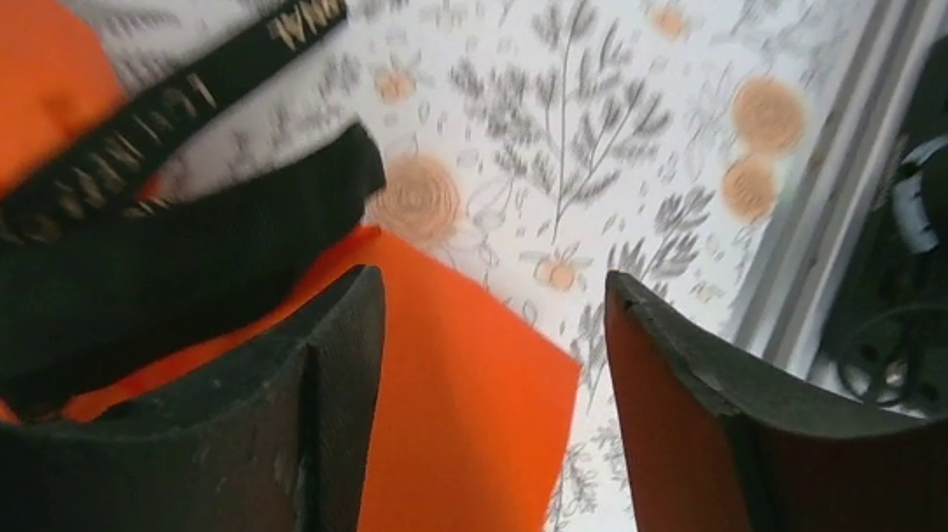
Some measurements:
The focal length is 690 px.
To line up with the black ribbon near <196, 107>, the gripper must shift left.
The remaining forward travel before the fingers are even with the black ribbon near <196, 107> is 10 cm.
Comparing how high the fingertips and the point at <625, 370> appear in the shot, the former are higher.
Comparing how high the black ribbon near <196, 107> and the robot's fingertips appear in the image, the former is higher.
